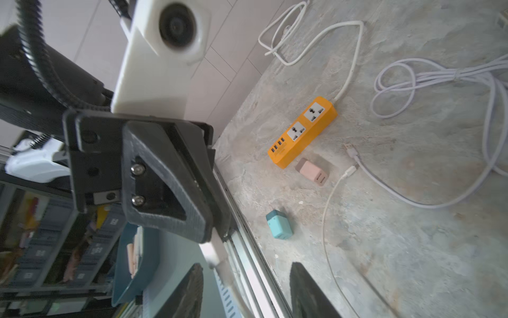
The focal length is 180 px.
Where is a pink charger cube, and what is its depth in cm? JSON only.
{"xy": [311, 171], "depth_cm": 32.0}
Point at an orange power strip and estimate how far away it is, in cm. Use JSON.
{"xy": [302, 132], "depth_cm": 37.7}
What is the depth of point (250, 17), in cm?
58.6
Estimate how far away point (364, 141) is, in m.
0.312
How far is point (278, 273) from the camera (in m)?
0.340
